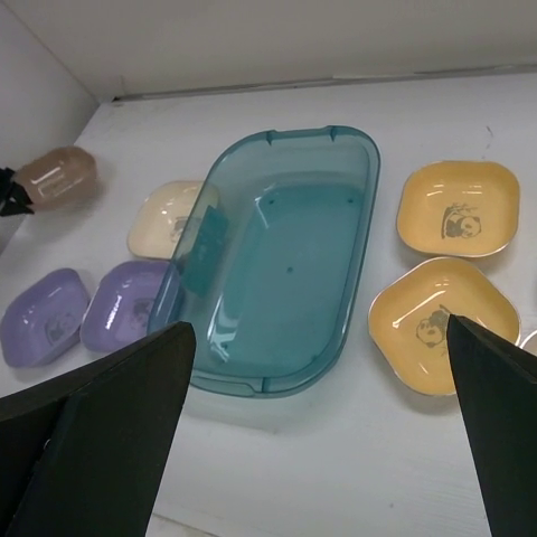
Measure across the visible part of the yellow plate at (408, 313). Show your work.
Physical size ≈ 14.3 cm
Edge pixels: (389, 364), (491, 284)
Apparent size = sqrt((491 - 389)^2 + (364 - 284)^2) = 130 px
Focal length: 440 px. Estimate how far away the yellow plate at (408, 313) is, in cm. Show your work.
Depth = focal length * physical size / apparent size = 440 * 14.3 / 130 = 48.4 cm
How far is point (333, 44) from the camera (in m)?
0.747
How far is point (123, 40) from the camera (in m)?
0.851
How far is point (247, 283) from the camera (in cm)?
61.4
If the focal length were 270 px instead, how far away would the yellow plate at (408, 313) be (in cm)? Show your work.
Depth = focal length * physical size / apparent size = 270 * 14.3 / 130 = 29.7 cm
